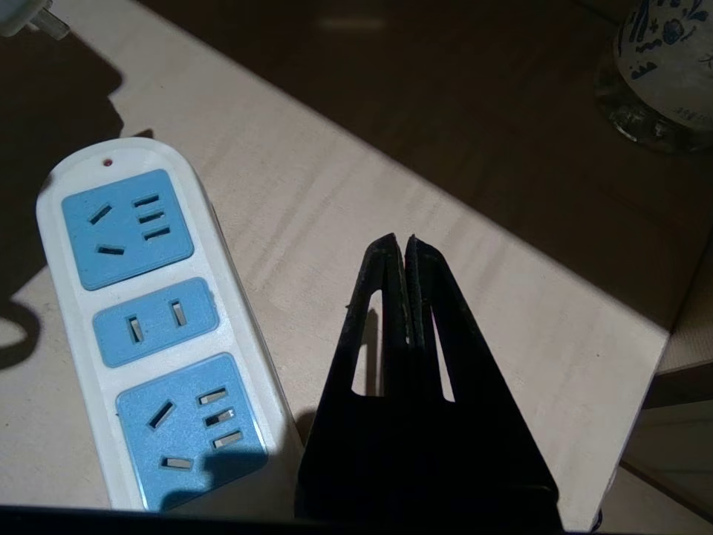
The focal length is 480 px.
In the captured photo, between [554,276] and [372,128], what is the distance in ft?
0.32

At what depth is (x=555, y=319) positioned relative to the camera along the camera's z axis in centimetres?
18.5

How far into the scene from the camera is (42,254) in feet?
0.59

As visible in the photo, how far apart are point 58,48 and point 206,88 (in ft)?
0.24

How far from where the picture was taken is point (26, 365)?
16.2cm

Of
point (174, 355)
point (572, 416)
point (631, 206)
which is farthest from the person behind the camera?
point (631, 206)

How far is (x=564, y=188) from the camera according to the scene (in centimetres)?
20.8

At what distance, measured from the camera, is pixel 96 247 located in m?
0.15

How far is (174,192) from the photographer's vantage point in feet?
0.52

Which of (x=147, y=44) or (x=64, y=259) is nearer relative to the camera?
(x=64, y=259)

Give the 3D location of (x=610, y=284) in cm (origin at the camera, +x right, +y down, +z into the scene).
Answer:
(10.1, 0.7, 19.2)

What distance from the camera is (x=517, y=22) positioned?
9.83 inches

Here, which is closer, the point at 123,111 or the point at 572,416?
the point at 572,416

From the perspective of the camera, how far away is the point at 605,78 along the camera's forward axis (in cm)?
22.7

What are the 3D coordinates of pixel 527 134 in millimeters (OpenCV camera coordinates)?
(77, -61, 219)

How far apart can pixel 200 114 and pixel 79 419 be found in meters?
0.13

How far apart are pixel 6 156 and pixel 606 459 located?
25.7 cm

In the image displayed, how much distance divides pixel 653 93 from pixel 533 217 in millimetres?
77

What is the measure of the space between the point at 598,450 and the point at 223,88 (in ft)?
0.68

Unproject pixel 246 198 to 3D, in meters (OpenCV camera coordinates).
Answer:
(-0.044, -0.028, 0.193)

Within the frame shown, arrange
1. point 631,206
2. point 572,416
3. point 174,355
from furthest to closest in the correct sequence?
point 631,206 → point 572,416 → point 174,355

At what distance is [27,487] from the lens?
0.15 m

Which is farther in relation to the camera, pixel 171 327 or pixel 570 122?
pixel 570 122
